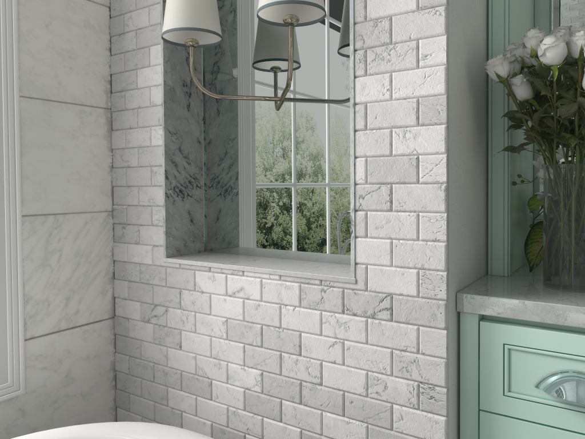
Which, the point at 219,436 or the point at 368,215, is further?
the point at 219,436

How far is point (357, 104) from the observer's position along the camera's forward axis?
1272 millimetres

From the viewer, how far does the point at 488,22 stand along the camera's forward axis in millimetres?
1451

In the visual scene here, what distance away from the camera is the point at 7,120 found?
4.98 ft

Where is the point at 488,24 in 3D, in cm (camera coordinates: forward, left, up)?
(145, -56, 50)

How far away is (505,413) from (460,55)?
84 cm

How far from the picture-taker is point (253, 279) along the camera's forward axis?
4.82 ft

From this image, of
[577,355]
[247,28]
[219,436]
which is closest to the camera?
[577,355]

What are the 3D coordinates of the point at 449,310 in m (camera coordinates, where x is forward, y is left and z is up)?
(1.17, -0.36, -0.26)

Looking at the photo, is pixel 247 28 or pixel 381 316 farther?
pixel 247 28

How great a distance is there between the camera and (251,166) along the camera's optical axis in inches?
66.8

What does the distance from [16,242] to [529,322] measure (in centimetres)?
144

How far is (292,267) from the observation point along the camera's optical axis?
1.46m

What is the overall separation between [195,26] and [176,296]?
84 centimetres

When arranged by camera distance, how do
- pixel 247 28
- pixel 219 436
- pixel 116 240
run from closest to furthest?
pixel 219 436 → pixel 247 28 → pixel 116 240

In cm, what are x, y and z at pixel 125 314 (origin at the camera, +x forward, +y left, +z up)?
(180, 59, -41)

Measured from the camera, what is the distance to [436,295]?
3.82 feet

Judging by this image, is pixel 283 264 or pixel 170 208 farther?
pixel 170 208

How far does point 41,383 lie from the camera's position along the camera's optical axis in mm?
1614

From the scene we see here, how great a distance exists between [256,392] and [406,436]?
1.51 feet

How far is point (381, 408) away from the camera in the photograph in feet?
4.09

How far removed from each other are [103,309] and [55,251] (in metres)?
0.28

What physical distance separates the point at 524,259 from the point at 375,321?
0.67 m
